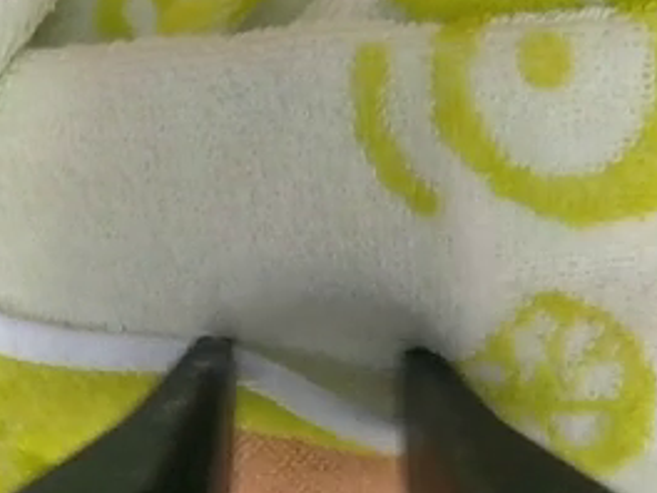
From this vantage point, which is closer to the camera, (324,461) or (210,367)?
(210,367)

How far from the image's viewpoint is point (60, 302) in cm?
14.5

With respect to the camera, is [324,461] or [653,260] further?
[324,461]

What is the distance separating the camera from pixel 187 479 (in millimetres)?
98

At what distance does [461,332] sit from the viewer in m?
0.14

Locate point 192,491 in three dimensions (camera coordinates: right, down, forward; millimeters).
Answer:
(-14, 25, 99)

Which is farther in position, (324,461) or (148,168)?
(324,461)

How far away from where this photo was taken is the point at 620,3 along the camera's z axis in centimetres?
12.6

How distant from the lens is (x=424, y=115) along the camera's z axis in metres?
0.13

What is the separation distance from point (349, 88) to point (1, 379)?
7.1 cm

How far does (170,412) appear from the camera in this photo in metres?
0.11

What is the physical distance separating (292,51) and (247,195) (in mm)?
21

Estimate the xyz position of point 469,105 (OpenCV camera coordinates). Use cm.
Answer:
(1.8, -1.8, 12.7)

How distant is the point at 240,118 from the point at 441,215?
31 millimetres

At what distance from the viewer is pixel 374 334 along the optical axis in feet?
0.46

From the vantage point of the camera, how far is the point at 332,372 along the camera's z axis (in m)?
0.14

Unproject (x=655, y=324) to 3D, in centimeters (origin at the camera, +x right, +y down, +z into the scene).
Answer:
(4.6, 1.1, 13.5)

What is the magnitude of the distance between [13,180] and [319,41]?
50mm

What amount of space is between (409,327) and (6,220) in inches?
2.40

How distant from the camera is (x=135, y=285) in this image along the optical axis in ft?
0.47
